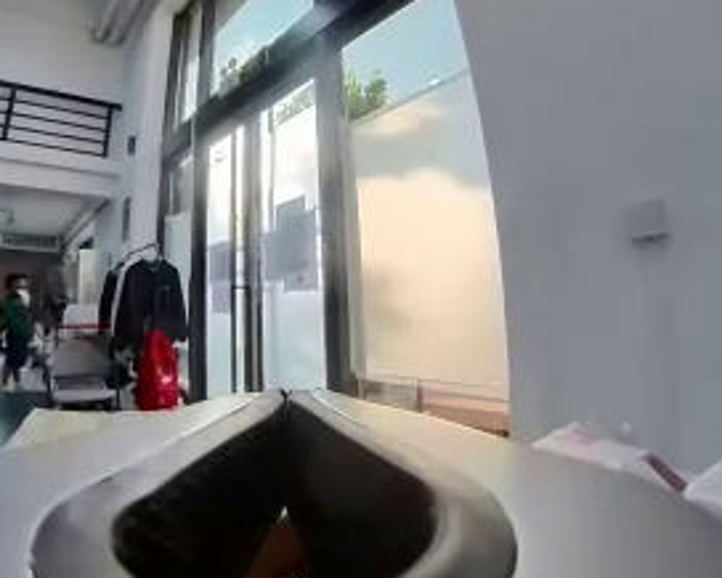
Q: Depth estimate for point (27,425), please. (Unit: feet) Leave out the unit.
A: 2.5
Q: Depth estimate for point (370,300), please. (Unit: feet) Leave out the unit.
A: 6.1
Q: Depth estimate for point (590,385), please. (Unit: feet) Leave out the unit.
A: 3.1
Q: Depth estimate for point (17,218), please. (Unit: feet) Leave out the unit.
A: 15.5
